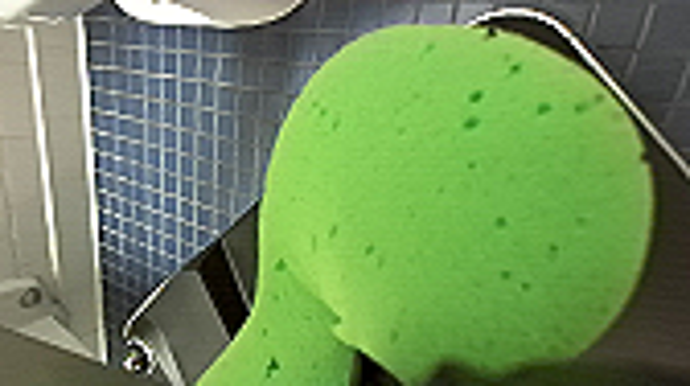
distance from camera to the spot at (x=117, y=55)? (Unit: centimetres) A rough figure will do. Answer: 82 centimetres.
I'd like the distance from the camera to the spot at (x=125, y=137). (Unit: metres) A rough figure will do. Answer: 0.87 metres.
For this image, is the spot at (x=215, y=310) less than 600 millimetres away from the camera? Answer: Yes.
